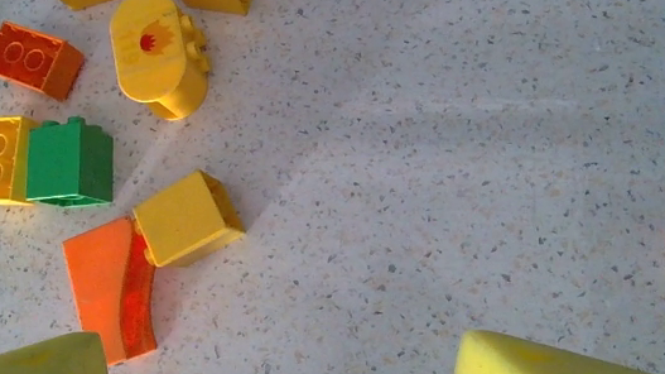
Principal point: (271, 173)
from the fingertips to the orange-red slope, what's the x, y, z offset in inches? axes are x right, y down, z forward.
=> -3.1, 0.8, 5.5
